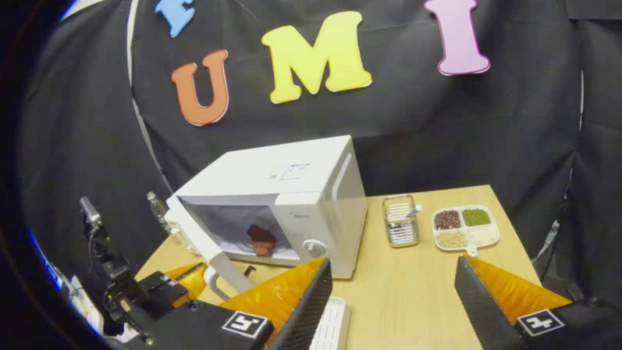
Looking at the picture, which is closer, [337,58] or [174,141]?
[337,58]

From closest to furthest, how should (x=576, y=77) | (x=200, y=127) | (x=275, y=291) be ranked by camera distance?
(x=275, y=291), (x=576, y=77), (x=200, y=127)

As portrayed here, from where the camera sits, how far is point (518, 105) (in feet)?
1.82

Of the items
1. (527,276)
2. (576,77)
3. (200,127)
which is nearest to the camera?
(527,276)

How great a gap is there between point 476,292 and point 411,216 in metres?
0.44

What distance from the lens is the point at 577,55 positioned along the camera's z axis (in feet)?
1.16

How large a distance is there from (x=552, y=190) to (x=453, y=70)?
67.2 centimetres

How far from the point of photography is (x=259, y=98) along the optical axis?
87.5 centimetres

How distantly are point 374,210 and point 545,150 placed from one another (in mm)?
660

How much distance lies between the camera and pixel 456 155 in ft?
2.36

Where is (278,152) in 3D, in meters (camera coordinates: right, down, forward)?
(-0.086, -0.063, 0.638)

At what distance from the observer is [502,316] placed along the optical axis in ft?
0.19

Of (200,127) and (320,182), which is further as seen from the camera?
(200,127)

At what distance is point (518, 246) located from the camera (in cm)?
38.3

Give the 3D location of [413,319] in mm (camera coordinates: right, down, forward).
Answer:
(159, 302, 354)

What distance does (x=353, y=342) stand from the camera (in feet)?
1.15

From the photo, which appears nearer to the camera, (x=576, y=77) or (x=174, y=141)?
(x=576, y=77)

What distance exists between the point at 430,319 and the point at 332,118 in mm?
717

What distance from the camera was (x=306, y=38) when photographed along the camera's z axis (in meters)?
0.73

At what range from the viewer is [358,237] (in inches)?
22.59

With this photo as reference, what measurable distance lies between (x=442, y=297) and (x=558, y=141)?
2.441 ft

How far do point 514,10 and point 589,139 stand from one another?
574 mm

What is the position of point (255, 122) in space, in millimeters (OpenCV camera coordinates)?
(-219, -219, 917)
